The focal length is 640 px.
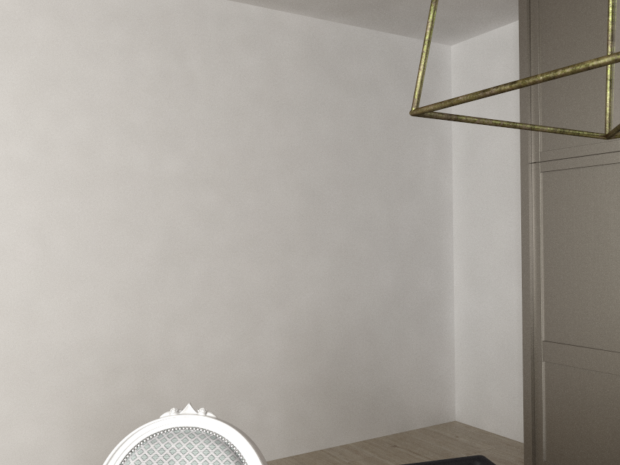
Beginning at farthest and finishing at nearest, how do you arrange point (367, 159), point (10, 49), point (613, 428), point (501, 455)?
point (367, 159), point (501, 455), point (10, 49), point (613, 428)

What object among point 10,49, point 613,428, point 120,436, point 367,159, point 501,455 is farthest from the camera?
point 367,159

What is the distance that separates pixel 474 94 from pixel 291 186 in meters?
2.92

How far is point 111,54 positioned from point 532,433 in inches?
101

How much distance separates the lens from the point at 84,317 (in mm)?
2891

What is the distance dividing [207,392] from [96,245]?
35.4 inches

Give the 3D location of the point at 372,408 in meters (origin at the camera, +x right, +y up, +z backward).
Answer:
(0.36, -1.02, -3.69)

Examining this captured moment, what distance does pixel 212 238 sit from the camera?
3.21m

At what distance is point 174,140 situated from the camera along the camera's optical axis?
3.12 m

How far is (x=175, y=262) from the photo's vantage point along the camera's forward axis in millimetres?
3107

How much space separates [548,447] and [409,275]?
1.34 meters

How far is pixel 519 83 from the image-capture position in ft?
1.62

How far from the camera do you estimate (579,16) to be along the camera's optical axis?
265 centimetres

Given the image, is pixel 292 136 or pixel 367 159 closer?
pixel 292 136

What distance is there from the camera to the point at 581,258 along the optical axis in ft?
8.67

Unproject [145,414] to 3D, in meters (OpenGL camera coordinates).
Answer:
(-0.77, -0.85, -3.02)

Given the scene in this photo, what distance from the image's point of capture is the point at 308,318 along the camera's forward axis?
3.48 meters

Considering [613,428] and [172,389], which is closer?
[613,428]

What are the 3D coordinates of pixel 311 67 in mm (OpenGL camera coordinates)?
(9, 903, -3517)

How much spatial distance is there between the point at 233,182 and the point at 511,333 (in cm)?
178

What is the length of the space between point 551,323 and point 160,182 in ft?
6.26

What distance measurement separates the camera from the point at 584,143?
263cm

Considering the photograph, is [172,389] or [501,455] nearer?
[172,389]
